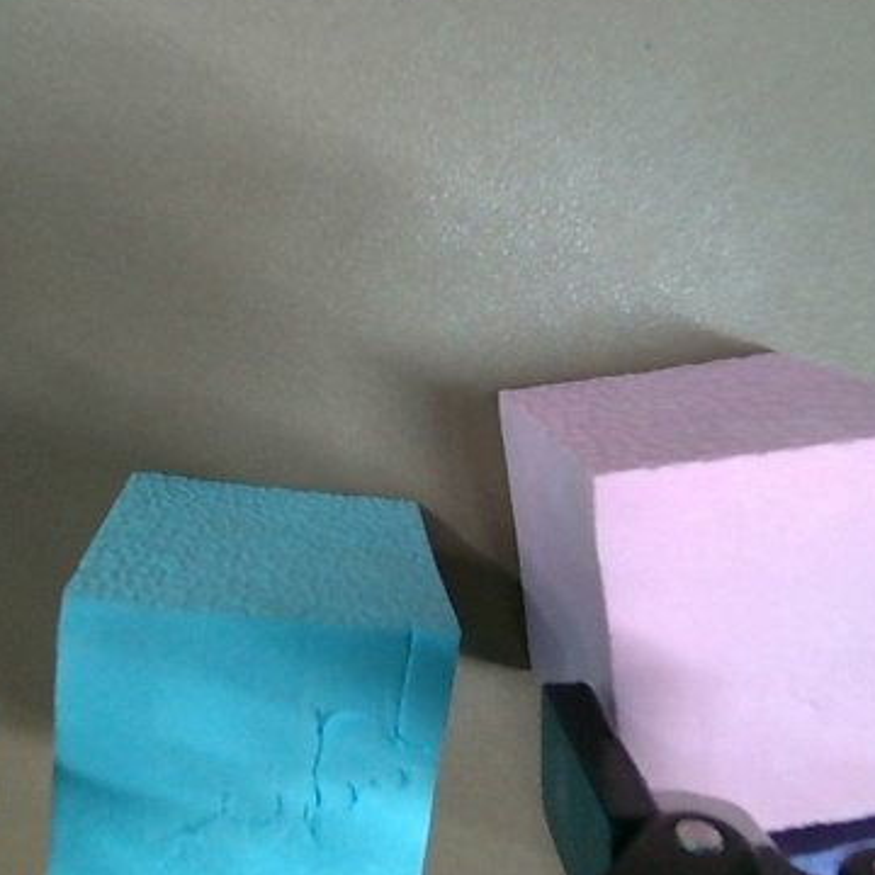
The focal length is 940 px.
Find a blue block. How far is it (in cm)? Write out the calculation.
Position in the image: (261, 638)
Endpoints: (56, 702), (444, 722)
Size in pixels = √((444 − 56)² + (722 − 702)²) = 389 px
Real size ≈ 5.7 cm
Depth = focal length × real size ÷ size in pixels = 940 × 5.7 ÷ 389 = 13.8 cm
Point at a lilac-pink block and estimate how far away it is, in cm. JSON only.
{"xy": [757, 533], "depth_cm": 13.7}
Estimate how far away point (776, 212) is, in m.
0.187
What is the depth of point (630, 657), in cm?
13.9
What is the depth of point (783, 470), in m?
0.135
